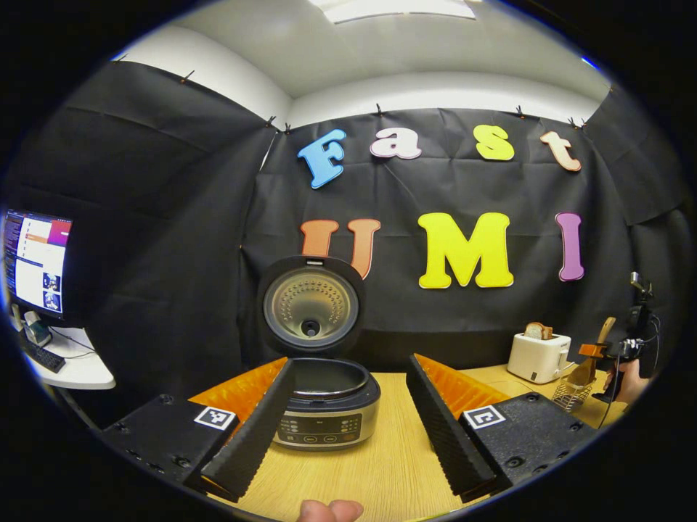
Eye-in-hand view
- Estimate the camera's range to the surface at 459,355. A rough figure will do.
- 26 in
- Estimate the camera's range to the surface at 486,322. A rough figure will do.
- 25 in
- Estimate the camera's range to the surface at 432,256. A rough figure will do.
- 29 in
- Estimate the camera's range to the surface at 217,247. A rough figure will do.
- 32 in
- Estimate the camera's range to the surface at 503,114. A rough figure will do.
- 28 in
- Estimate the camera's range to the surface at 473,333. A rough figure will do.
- 26 in
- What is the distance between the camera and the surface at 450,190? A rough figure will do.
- 30 in
